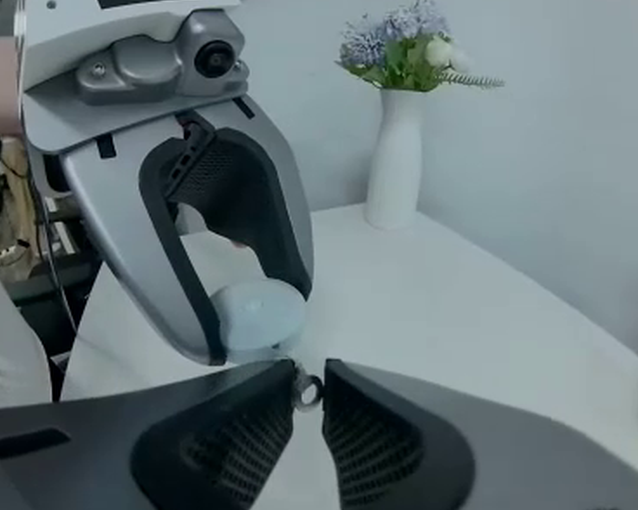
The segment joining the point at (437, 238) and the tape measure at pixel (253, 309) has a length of 41 centimetres.
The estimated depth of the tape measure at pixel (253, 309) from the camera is 13 centimetres.
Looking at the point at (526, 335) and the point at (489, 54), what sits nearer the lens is the point at (526, 335).
